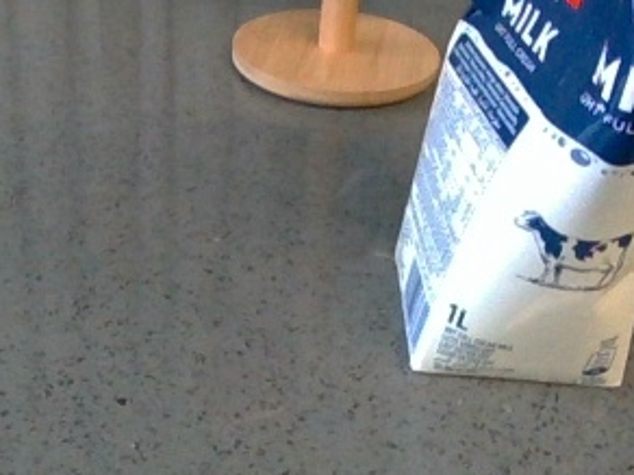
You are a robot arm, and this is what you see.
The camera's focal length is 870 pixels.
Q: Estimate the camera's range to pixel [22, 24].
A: about 55.5 centimetres
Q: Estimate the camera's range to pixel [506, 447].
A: about 30.2 centimetres
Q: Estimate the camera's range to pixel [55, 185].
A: about 39.9 centimetres
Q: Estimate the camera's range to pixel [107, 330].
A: about 32.3 centimetres
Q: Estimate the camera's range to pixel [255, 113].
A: about 47.8 centimetres
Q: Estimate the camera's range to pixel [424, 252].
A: about 33.0 centimetres
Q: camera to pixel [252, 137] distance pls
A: about 45.7 centimetres
